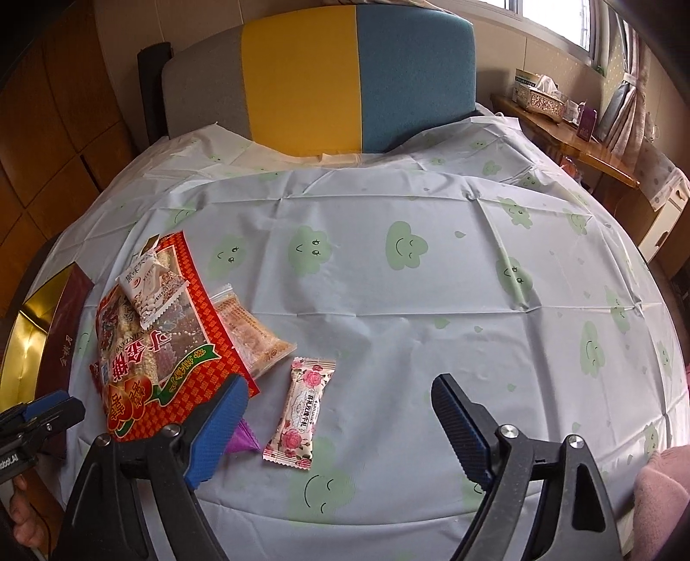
What's the range from the camera to pixel (172, 225)? Tell me briefly.
Somewhere near 30.9 cm.

How far off is pixel (127, 210) from whoever took this picture? Tell me briefly.
Somewhere near 38.0 cm.

Determine whether pixel (345, 486) is positioned at a distance of less than 30 cm from the camera.
yes

What's the depth to pixel (432, 148)? Answer in a sentence.
Its depth is about 63.6 cm.

what depth is pixel (320, 217) at
Answer in a sentence.
Its depth is about 29.2 cm.

